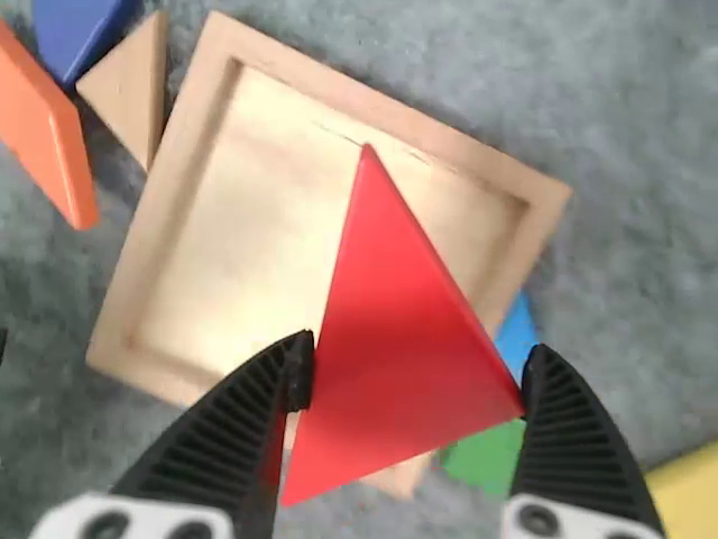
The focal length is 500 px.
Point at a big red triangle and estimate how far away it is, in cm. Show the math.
Position in the image: (398, 338)
Opposite edges: (322, 323), (504, 364)
Size in the image = sqrt((504 - 322)^2 + (364 - 323)^2) = 187 px
Physical size: about 4.0 cm
Distance from the camera = focal length * physical size / size in the image = 500 * 4.0 / 187 = 10.7 cm
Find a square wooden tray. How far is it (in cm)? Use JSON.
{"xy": [166, 215], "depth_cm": 17.2}
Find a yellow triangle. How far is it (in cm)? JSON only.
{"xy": [687, 494], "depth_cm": 18.4}
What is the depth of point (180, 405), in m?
0.187
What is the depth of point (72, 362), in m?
0.183
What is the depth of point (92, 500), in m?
0.073
